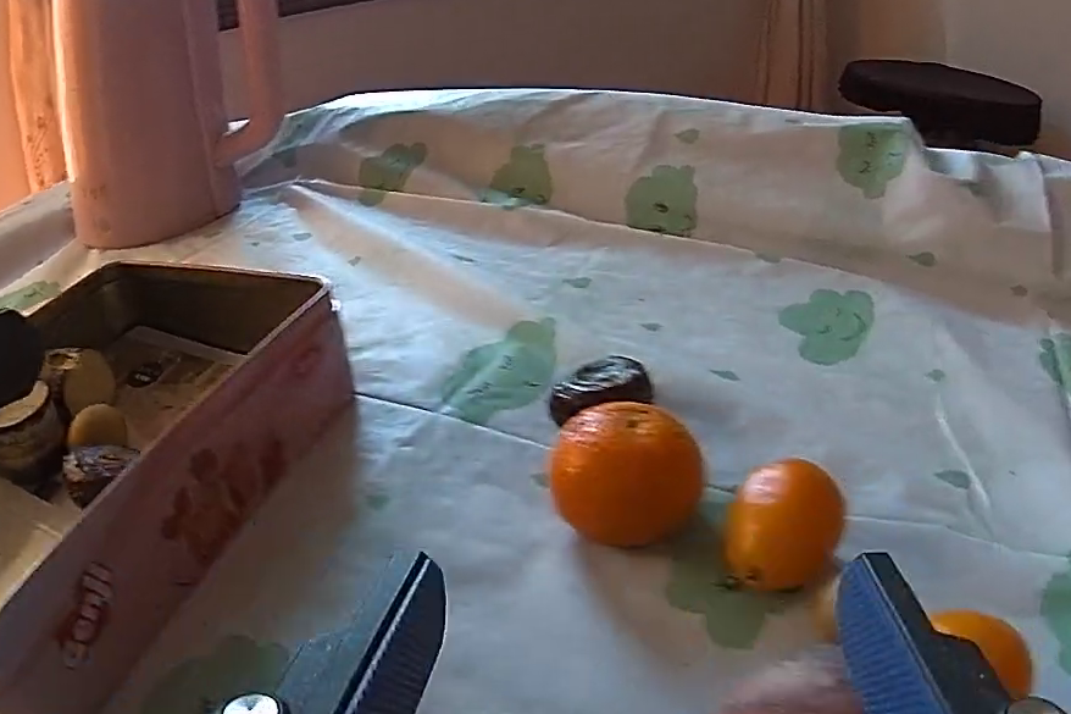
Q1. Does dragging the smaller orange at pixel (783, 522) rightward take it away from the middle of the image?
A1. yes

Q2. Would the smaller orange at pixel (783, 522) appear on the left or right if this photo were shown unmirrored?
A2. right

